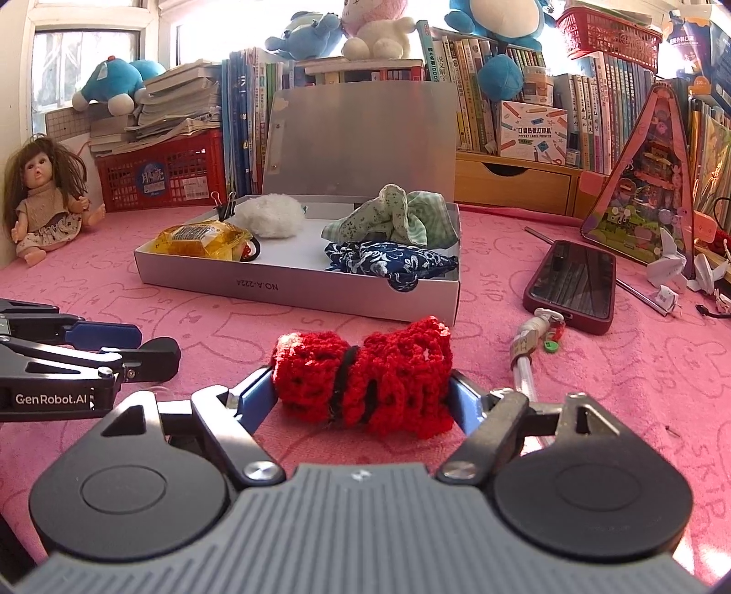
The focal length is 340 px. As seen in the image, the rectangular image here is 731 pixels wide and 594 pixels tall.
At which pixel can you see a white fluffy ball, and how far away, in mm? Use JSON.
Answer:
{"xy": [272, 221], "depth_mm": 371}

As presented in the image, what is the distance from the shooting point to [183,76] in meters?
0.474

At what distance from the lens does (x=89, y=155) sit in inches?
22.42

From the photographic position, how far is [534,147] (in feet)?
1.527

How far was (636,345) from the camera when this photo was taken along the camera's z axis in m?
0.189

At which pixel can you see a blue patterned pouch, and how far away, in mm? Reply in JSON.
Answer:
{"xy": [389, 262], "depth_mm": 224}

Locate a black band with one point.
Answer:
[341,384]

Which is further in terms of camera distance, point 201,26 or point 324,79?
point 201,26

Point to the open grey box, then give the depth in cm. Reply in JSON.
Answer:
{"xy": [297, 292], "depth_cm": 24.6}

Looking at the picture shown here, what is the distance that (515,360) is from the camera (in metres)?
0.178

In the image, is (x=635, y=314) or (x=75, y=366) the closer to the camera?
(x=75, y=366)

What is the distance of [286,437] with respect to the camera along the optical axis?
0.491ft

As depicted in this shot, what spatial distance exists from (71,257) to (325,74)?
519mm

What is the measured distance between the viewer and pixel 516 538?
0.122 ft

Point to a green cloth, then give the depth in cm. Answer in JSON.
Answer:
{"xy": [393, 217], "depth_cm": 27.9}

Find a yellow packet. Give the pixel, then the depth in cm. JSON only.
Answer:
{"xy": [199, 237], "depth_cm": 26.5}

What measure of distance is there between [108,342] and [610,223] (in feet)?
1.802

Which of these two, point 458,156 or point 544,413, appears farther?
point 458,156

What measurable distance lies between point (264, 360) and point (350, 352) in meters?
0.093

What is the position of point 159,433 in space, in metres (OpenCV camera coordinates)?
(-0.046, 0.032, 0.062)

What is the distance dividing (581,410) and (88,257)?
552 mm

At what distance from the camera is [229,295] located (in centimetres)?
26.7

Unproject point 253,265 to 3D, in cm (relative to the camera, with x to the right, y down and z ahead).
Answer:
(-8.1, -1.9, 24.5)
